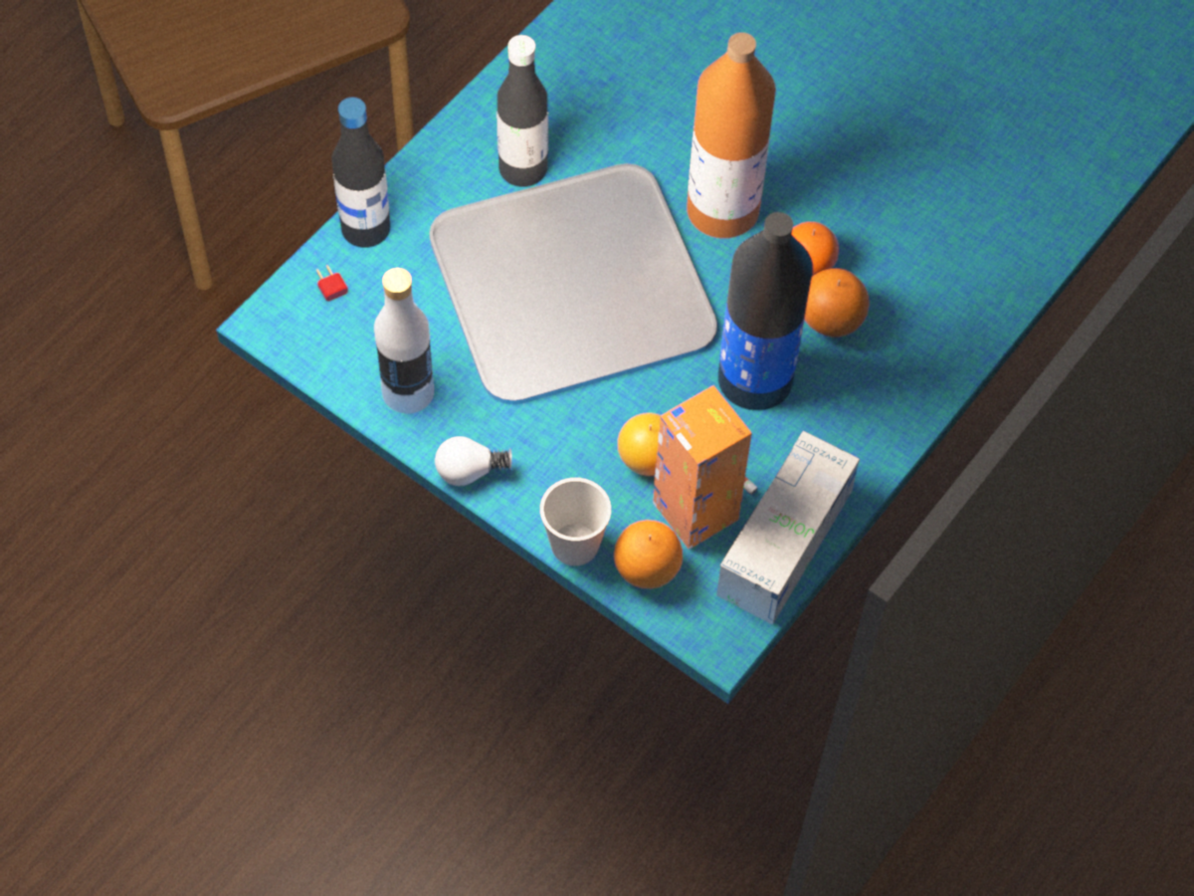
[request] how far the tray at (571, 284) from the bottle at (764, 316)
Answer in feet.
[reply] 1.1 ft
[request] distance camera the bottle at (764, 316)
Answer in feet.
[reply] 8.2 ft
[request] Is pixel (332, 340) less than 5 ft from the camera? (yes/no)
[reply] No
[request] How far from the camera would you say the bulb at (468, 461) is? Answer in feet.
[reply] 8.4 ft
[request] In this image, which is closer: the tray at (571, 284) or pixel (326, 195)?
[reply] The tray at (571, 284)
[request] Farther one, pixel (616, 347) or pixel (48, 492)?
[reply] Pixel (48, 492)
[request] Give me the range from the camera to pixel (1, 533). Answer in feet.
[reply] 11.8 ft
